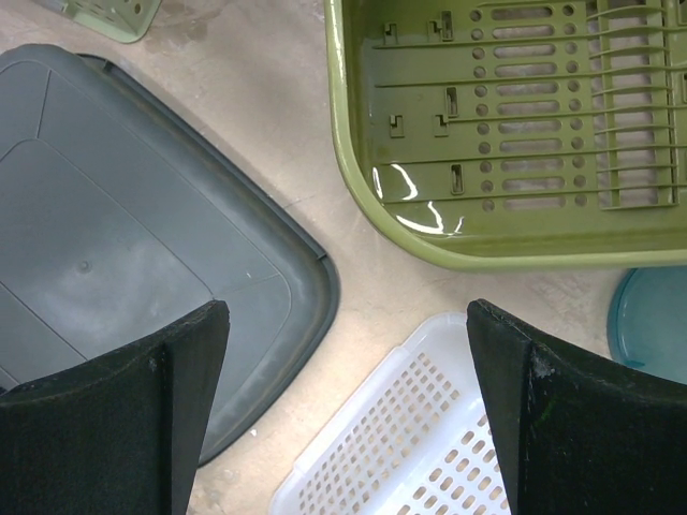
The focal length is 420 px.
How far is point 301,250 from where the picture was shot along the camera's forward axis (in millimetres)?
333

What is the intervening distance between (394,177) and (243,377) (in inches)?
7.74

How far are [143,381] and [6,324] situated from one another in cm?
31.2

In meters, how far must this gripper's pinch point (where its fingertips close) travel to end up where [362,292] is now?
0.22

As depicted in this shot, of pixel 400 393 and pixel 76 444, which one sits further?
pixel 400 393

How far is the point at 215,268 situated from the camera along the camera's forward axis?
30.9 cm

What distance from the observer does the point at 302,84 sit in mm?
369

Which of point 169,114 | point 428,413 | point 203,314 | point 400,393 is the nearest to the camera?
point 203,314

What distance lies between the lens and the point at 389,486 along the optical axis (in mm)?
276

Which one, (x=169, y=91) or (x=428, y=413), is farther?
(x=169, y=91)

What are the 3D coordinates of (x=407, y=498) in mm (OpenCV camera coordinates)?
(36, 151, 268)

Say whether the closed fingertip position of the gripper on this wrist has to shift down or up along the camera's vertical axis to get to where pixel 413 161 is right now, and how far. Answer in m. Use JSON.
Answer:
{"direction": "up", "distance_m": 0.100}

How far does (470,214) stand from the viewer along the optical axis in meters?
0.35

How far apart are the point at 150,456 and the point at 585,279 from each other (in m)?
0.37

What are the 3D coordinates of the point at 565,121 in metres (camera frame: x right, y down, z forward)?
(0.178, -0.117, 0.346)

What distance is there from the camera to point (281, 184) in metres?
0.37

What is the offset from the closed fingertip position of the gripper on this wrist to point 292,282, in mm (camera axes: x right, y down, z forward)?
(-42, -1, 161)

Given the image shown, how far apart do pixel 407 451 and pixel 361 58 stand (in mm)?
306

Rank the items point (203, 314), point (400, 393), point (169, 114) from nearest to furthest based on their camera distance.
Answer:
point (203, 314) < point (400, 393) < point (169, 114)

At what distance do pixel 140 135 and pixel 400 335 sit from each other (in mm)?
262

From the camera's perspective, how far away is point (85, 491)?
72 mm

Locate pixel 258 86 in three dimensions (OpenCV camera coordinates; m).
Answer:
(-0.082, -0.156, 0.370)

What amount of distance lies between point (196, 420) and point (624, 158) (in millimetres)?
376

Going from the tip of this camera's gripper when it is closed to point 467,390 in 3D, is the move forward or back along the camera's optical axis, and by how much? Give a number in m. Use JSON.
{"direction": "forward", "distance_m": 0.129}

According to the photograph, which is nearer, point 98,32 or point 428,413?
point 428,413

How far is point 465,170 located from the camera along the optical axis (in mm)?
348

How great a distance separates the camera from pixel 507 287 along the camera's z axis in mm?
368
